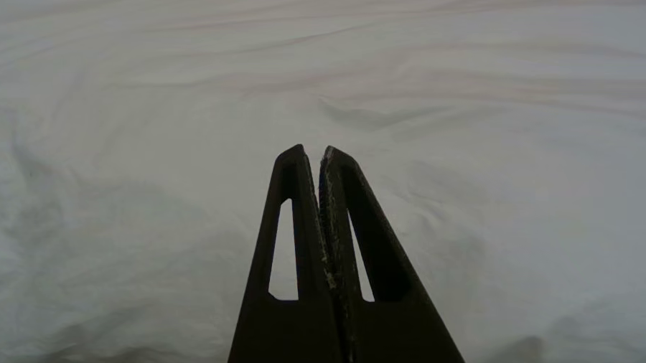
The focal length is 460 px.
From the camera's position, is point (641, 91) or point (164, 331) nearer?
point (164, 331)

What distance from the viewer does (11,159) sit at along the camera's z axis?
0.346m

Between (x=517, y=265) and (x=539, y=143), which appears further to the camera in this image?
(x=539, y=143)

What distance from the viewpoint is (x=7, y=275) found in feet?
1.047

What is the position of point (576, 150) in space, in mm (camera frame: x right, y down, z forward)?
(181, -22, 346)

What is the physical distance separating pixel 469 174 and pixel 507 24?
0.204 metres

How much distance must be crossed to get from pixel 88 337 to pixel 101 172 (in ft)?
0.395

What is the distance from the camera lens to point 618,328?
0.966 feet

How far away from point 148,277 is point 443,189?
21.4 centimetres

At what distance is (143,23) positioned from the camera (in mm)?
463

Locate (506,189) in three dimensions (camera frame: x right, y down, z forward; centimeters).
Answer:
(12.6, 0.5, 33.0)

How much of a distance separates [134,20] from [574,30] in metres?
0.436

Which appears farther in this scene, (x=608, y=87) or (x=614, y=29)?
(x=614, y=29)

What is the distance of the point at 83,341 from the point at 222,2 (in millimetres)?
366

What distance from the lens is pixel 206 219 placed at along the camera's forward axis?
1.027 feet

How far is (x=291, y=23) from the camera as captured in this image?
0.468m

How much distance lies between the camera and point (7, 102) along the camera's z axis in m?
0.374

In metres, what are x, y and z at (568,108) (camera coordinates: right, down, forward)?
(0.187, -0.056, 0.368)

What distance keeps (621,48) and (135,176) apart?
44.2cm

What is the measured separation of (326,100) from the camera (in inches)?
14.68

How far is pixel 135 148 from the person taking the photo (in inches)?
13.53

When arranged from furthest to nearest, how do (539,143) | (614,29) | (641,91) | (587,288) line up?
(614,29) > (641,91) > (539,143) > (587,288)

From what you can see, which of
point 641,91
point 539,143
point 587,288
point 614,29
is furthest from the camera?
point 614,29
